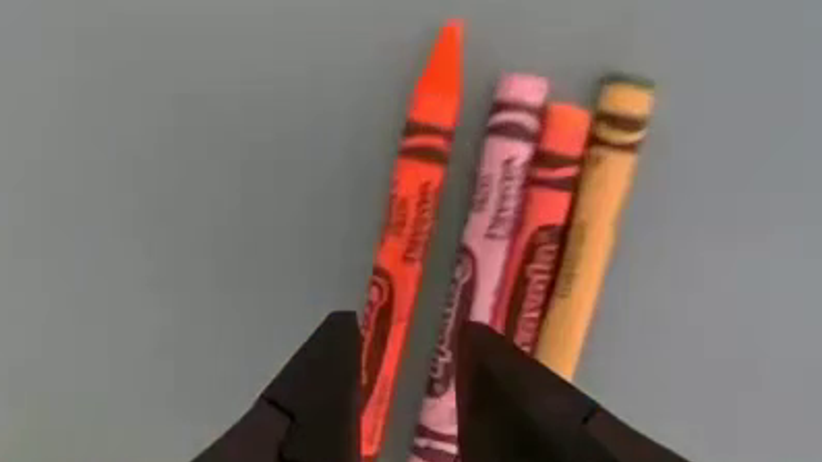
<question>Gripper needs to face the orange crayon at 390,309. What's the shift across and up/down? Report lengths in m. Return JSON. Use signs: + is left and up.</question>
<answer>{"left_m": 0.003, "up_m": 0.002}</answer>
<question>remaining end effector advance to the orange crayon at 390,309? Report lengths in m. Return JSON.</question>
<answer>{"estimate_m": 0.012}</answer>
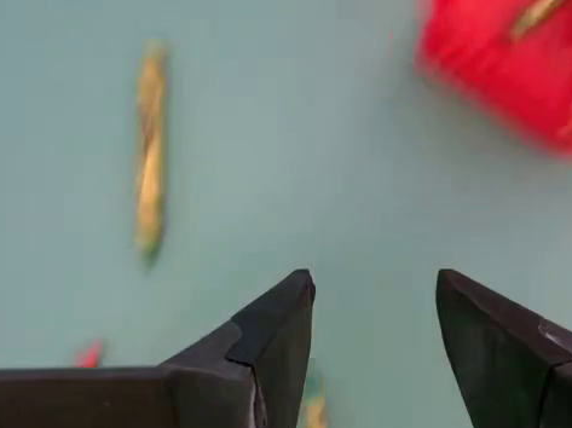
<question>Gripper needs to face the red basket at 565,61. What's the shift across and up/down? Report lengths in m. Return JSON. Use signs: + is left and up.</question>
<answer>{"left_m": -0.108, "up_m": 0.065}</answer>
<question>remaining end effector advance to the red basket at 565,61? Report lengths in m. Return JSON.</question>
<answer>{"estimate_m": 0.124}</answer>
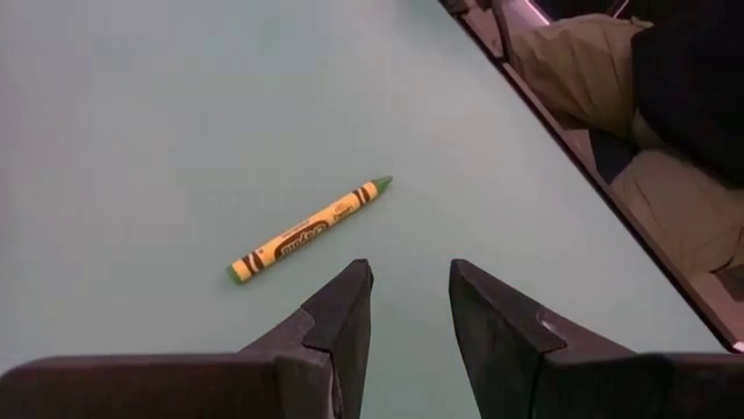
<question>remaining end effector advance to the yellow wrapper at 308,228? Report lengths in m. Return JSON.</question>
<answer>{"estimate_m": 0.068}</answer>
